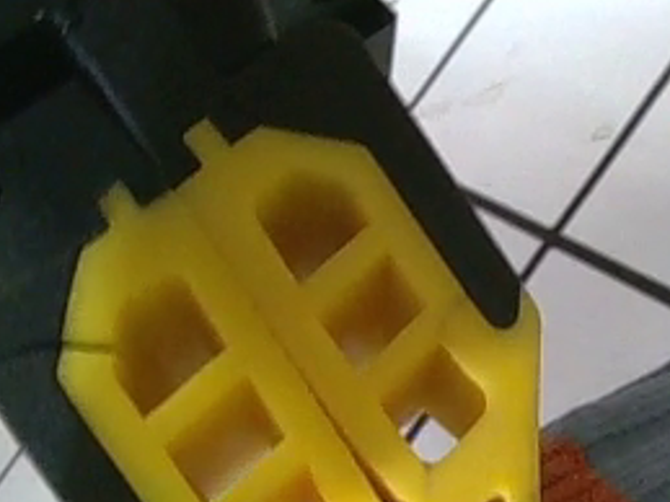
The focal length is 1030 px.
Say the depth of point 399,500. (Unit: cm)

I'd estimate 10.9 centimetres.

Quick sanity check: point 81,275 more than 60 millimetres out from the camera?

Yes.

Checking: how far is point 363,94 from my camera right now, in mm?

Around 112 millimetres.

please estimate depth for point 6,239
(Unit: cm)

About 10.4 centimetres.

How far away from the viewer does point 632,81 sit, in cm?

Point 632,81 sits about 25.9 centimetres away.

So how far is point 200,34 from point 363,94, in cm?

About 1.8 centimetres.

